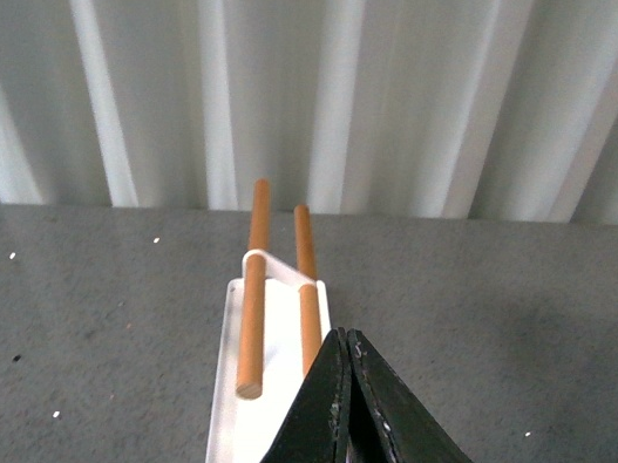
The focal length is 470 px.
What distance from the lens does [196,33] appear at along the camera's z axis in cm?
56.0

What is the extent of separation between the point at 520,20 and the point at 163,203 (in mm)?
515

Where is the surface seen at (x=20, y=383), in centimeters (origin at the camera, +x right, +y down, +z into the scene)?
(-25.1, 13.2, 39.2)

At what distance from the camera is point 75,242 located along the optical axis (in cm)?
59.1

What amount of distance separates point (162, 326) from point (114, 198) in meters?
0.284

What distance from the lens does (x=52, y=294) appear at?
0.498 m

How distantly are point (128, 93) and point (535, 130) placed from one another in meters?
0.538

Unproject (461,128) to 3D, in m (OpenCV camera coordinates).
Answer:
(0.197, -0.134, 0.617)

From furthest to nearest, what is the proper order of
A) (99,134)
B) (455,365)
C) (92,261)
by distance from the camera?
(99,134) > (92,261) > (455,365)

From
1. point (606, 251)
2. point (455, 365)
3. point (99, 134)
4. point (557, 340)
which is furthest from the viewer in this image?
point (606, 251)

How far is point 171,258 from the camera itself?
572 millimetres

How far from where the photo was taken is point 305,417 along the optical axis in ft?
0.230

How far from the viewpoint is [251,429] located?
36.8 cm

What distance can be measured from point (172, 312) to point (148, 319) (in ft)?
0.085

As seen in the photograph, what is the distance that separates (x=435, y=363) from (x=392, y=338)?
0.049m

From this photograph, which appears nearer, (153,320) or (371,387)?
(371,387)

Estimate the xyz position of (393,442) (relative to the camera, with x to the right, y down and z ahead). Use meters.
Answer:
(0.012, 0.030, 0.066)

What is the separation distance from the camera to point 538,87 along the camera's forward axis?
0.620 m

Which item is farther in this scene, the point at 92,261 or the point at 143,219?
the point at 143,219

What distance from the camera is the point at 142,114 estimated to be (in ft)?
1.959

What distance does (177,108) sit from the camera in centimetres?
62.7

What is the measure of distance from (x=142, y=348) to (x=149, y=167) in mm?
292

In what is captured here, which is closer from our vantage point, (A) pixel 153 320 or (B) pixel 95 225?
(A) pixel 153 320
